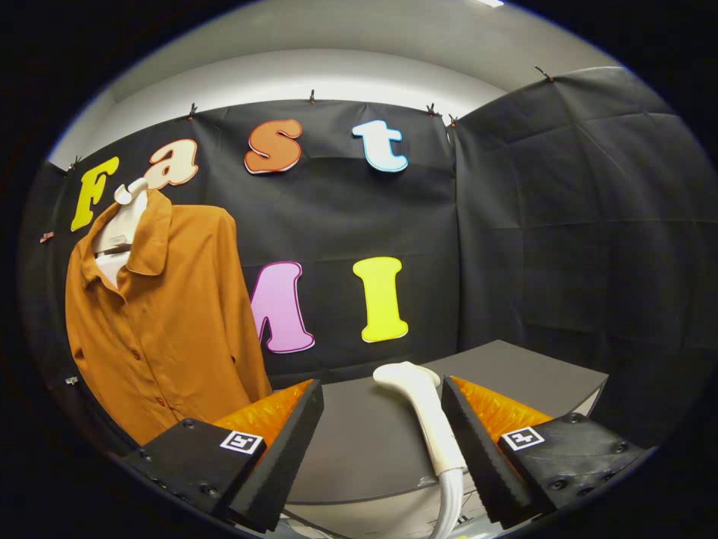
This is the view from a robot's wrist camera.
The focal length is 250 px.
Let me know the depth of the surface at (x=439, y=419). Approximately 220 mm.
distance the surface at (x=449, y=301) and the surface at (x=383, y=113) Approximately 961 mm.
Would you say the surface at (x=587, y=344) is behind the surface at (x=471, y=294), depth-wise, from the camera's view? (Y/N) N.
